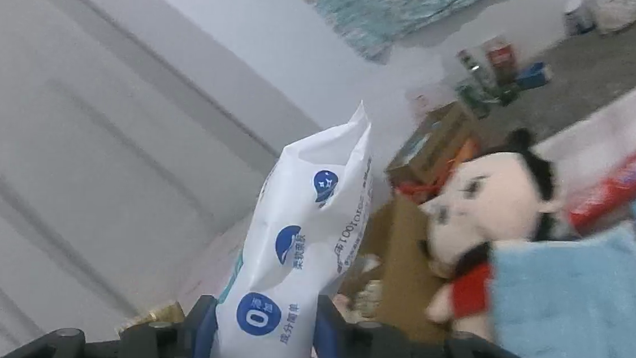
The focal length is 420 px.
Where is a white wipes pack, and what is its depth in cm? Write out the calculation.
Pixel: (295, 273)
Edges: (242, 250), (333, 284)
Size in the image = √((333 - 242)² + (284 - 250)²) = 97 px
Actual size ≈ 2.9 cm
Distance = focal length × actual size / size in the image = 420 × 2.9 / 97 = 12.6 cm
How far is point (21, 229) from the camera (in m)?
1.313
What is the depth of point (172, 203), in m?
1.629
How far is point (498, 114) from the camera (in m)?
1.401
